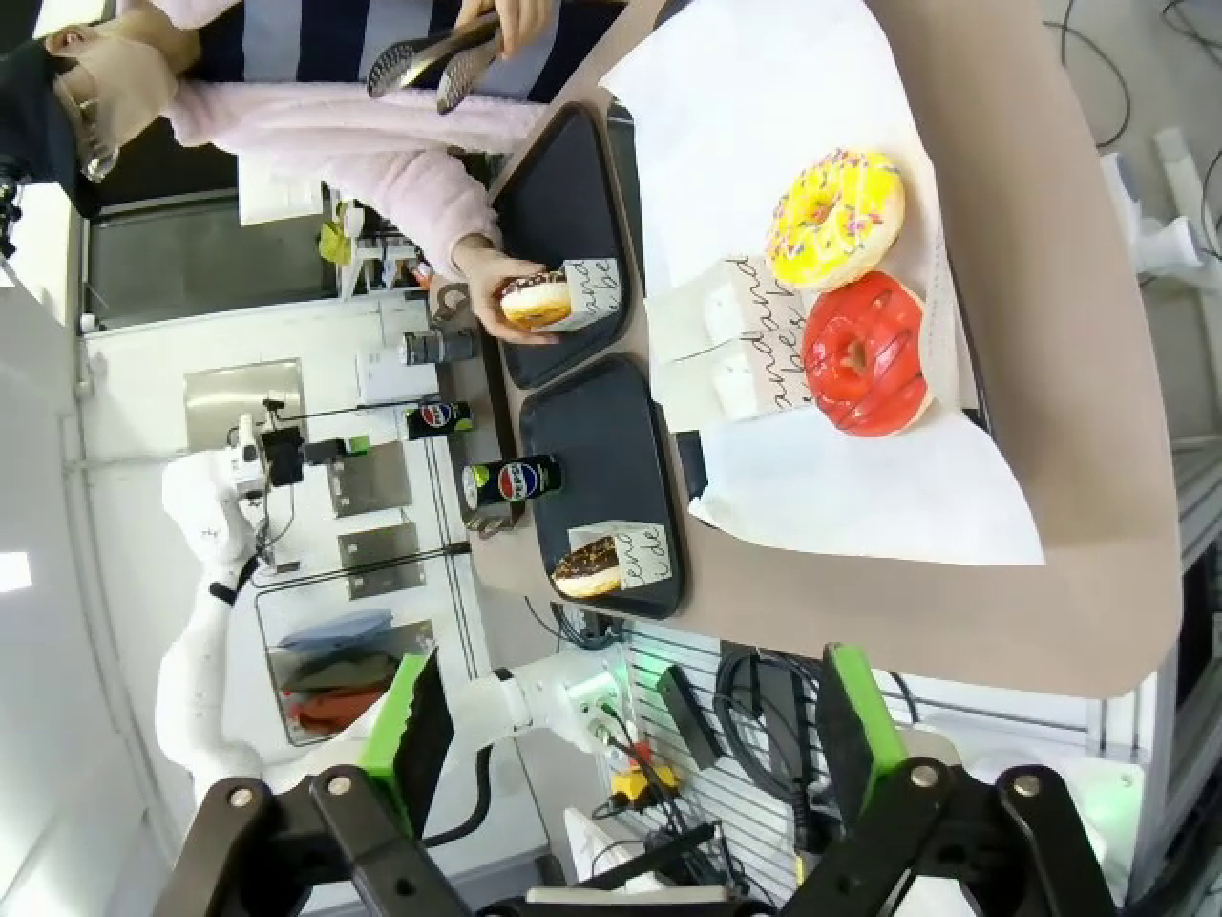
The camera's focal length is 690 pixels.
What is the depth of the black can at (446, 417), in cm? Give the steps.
True span ≈ 10.9 cm
Opposite edges: (407, 424), (471, 413)
Span in pixels = √((471 − 407)² + (424 − 413)²) = 65 px
Distance from the camera = focal length × true span / span in pixels = 690 × 10.9 / 65 = 115.7 cm
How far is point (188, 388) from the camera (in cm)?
312.6
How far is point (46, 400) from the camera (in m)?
2.565
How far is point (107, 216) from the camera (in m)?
2.909
